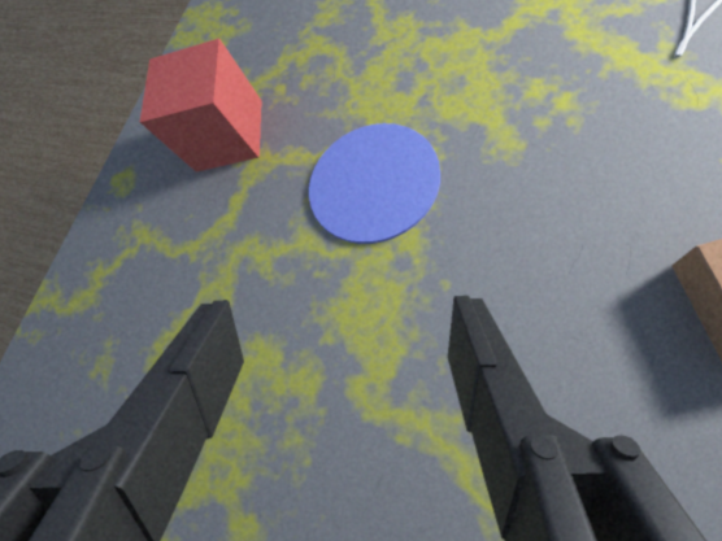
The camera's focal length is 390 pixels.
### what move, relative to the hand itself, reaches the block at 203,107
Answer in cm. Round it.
Shift 11 cm to the left, 5 cm up and 21 cm forward.

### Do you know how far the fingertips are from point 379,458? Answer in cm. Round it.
14 cm away.

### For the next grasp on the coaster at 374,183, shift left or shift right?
Going by the photo, right.

